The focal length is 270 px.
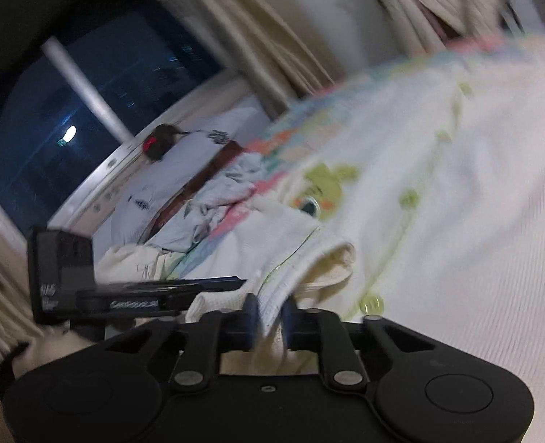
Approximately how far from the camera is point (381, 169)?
24.5cm

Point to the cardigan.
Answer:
(308, 255)

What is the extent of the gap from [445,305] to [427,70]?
51.2 centimetres

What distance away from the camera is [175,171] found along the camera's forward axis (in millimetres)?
831

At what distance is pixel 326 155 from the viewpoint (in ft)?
1.239

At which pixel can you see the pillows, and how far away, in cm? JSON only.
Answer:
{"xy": [199, 150], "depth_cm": 85.9}

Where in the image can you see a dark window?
(101, 88)

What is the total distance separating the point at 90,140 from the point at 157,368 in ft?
4.419

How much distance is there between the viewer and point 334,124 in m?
0.516

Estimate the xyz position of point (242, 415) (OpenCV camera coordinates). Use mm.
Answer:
(-6, 39, 44)

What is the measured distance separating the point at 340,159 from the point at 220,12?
1139 millimetres

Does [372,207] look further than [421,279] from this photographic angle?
Yes

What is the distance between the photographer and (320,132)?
21.07 inches

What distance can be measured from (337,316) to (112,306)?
153 mm

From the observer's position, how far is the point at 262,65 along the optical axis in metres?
1.096

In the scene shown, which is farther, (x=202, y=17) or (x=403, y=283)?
(x=202, y=17)

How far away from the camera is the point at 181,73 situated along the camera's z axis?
52.70 inches

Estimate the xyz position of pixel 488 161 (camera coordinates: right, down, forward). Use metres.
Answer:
(0.164, -0.049, 0.155)

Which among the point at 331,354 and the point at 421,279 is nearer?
the point at 331,354

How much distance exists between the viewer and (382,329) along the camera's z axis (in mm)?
79
